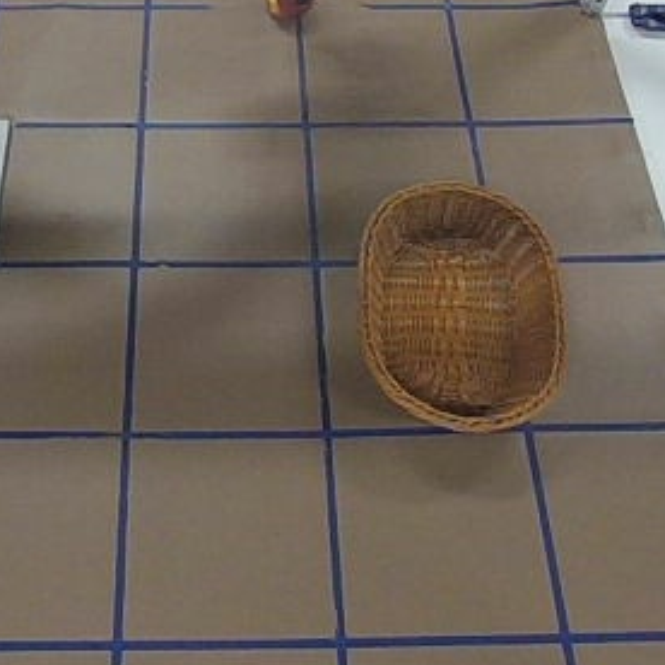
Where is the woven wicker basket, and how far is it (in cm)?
(463, 307), 112.4 cm
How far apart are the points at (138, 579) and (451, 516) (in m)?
0.360
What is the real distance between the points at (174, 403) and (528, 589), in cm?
45.1
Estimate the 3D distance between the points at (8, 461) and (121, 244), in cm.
32.5
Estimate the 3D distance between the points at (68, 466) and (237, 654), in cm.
28.5
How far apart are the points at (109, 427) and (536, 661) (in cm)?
53.4
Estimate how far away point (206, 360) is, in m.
1.113
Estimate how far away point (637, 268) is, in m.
1.172
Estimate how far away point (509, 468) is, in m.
1.039
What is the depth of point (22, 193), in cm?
123.9
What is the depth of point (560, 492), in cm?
102.5
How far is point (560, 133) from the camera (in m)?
1.286
